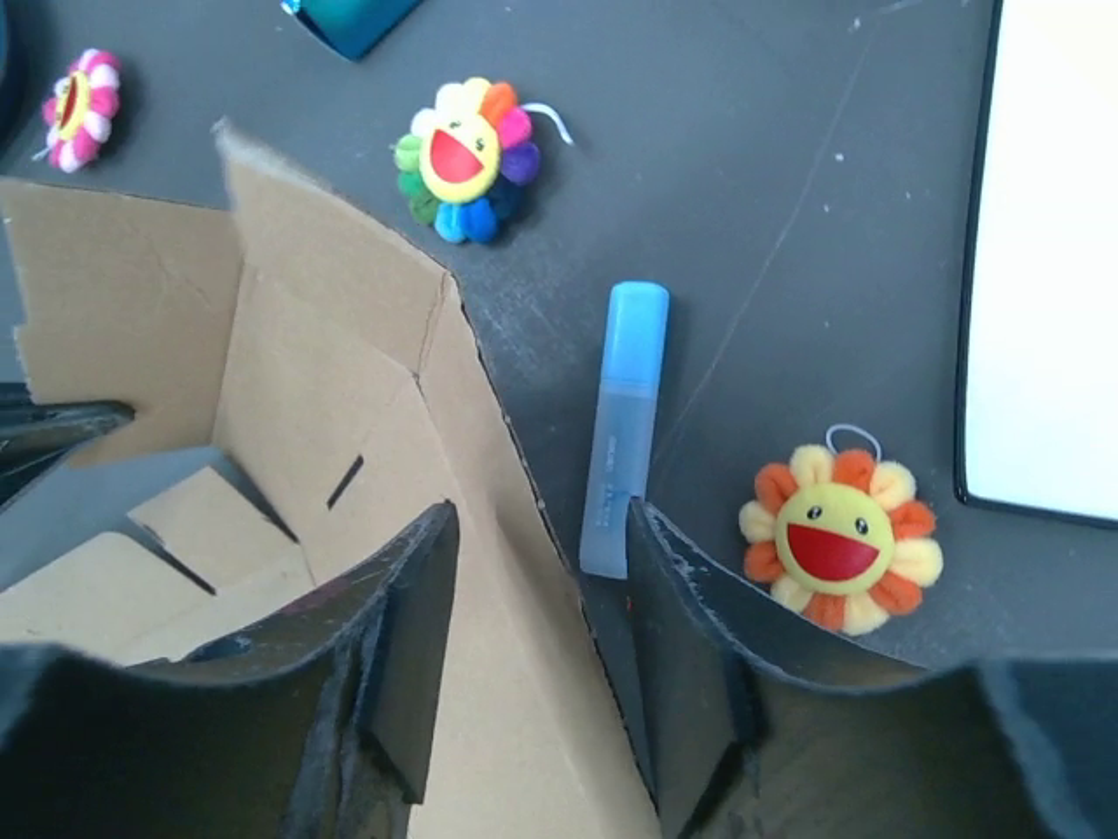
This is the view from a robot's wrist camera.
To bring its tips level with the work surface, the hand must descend fourteen centimetres.
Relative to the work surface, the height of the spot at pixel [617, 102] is zero centimetres.
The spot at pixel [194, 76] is zero centimetres above the work surface.
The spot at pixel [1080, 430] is two centimetres above the work surface.
